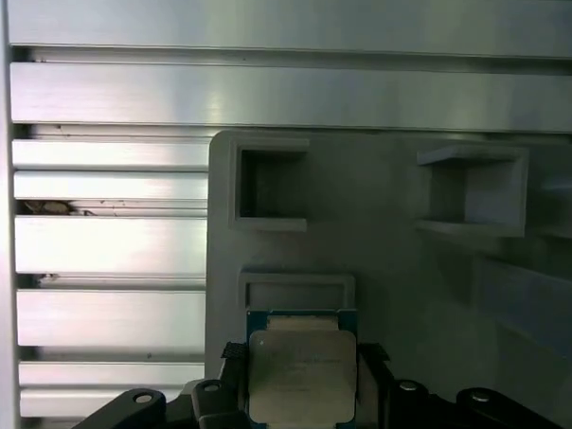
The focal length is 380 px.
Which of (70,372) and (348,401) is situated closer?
(348,401)

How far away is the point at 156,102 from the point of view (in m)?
0.194

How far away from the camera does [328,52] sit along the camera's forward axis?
197 mm

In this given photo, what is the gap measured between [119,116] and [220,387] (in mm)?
148

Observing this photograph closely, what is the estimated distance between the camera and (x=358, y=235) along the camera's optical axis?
0.196 metres

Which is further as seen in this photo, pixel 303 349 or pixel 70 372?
pixel 70 372

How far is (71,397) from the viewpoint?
7.94 inches

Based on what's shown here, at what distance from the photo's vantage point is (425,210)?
0.646 feet

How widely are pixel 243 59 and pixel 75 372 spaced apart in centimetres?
19.2

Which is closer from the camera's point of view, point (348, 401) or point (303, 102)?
point (348, 401)

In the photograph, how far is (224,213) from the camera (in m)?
0.192

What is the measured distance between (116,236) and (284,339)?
111mm

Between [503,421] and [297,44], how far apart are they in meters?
0.180

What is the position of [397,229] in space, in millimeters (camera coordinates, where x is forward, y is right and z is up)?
(197, 58, -8)

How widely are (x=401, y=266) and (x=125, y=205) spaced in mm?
150

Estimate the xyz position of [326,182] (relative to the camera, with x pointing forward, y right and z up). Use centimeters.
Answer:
(19.4, 2.1, 1.7)

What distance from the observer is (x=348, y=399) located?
0.472 feet

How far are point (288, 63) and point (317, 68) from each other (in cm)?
1.6

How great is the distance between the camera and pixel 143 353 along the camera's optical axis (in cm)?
20.2

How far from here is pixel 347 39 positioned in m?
0.196

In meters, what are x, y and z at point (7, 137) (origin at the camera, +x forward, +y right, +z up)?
(0.191, -0.146, 0.040)
